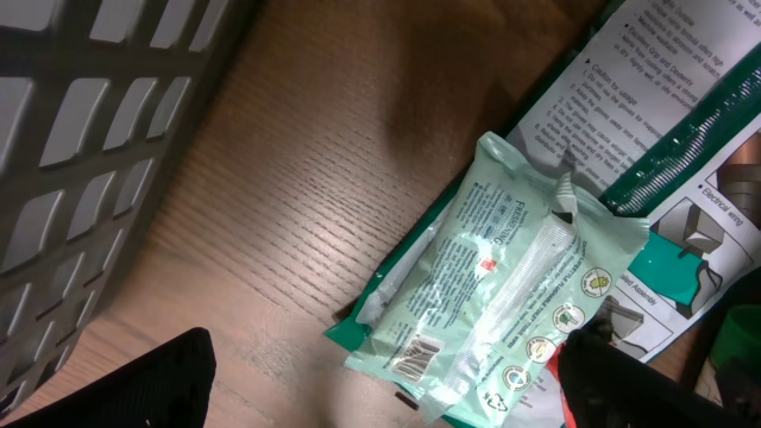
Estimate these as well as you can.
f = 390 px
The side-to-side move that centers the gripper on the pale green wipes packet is 5.8 cm right.
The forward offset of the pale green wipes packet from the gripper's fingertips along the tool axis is 6.5 cm.
